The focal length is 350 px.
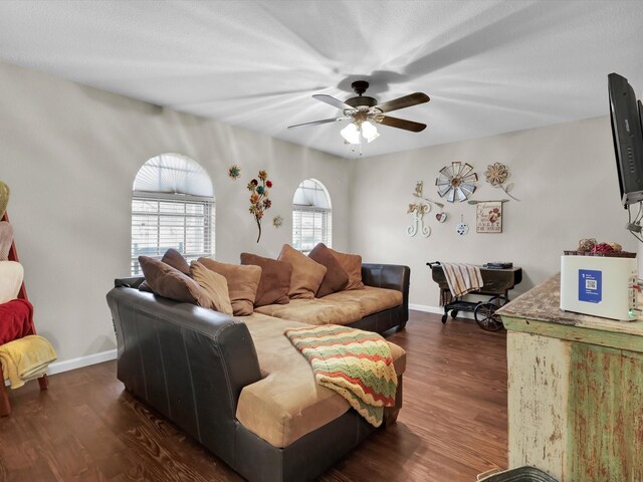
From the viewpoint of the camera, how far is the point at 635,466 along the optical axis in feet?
2.85

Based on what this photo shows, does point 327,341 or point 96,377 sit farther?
point 96,377

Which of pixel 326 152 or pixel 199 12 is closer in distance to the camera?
pixel 199 12

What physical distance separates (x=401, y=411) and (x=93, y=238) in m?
2.86

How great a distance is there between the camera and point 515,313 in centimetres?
101

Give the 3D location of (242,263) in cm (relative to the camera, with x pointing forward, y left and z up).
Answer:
(334, 76, -22)

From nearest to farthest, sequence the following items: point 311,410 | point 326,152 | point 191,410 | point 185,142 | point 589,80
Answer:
point 311,410 → point 191,410 → point 589,80 → point 185,142 → point 326,152

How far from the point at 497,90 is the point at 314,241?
10.5ft

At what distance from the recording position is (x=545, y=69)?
2600 mm

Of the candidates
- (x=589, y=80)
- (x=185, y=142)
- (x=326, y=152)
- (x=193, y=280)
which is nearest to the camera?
(x=193, y=280)

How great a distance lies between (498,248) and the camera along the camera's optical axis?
4.41 m

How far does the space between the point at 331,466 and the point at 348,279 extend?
2.46 m

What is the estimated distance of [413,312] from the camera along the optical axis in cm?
495

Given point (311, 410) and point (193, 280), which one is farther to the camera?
point (193, 280)

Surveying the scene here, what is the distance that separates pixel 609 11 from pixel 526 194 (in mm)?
2564

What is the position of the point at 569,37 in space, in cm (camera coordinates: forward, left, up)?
(217, -156, 128)

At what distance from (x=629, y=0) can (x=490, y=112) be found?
1.77m

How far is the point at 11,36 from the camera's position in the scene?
2.19 m

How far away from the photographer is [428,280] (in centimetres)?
498

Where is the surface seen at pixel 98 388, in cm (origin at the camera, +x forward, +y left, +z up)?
(250, 161, -106)

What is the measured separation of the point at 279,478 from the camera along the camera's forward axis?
136 centimetres

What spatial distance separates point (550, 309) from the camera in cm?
104

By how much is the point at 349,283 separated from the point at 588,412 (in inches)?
124
